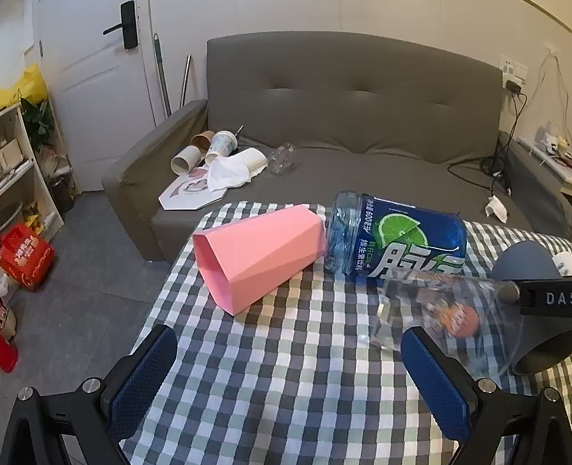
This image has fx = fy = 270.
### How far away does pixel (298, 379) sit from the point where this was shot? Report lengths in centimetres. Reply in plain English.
The distance from the camera to pixel (298, 379) is 15.8 cm.

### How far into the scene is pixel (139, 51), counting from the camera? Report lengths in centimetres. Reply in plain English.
From the lens, pixel (139, 51) is about 89.0 cm away.

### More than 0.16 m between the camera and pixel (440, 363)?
no

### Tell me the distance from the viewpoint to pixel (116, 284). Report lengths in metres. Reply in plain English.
The estimated depth of pixel (116, 284) from the camera is 0.869 m.

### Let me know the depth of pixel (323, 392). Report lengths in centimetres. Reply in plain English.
In camera coordinates, pixel (323, 392) has a depth of 15.0 cm.

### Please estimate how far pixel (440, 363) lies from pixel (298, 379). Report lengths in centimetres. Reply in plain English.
The Euclidean distance from pixel (440, 363) to pixel (298, 379) measures 11.0 cm.

